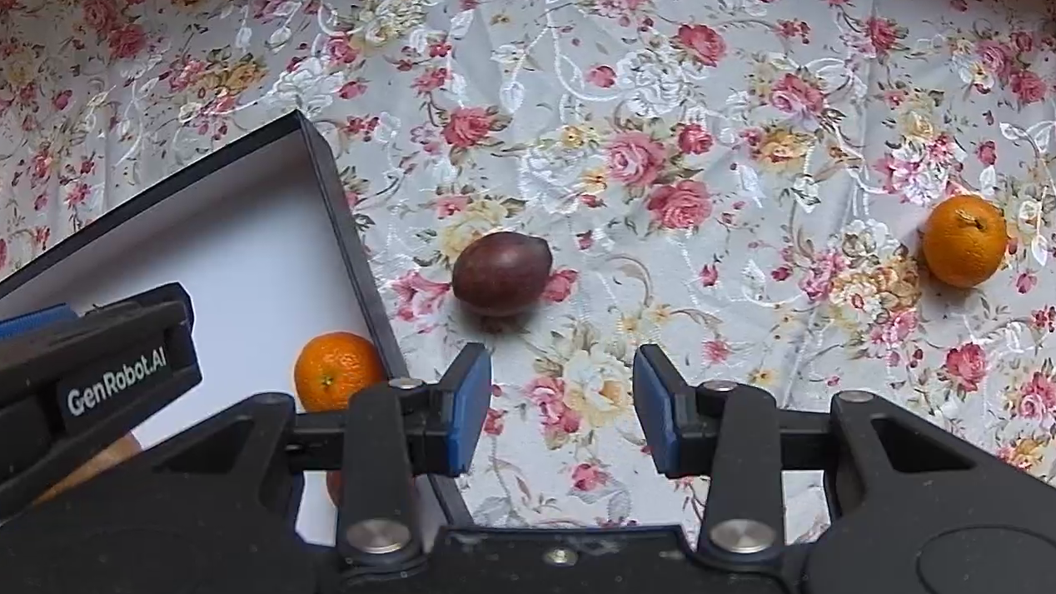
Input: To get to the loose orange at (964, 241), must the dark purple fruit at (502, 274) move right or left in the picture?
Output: right
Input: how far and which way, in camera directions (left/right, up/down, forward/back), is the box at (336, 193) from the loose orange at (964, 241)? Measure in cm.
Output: 27.5cm left, then 2.1cm up, then 2.5cm forward
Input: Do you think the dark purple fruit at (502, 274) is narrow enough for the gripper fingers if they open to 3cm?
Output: no
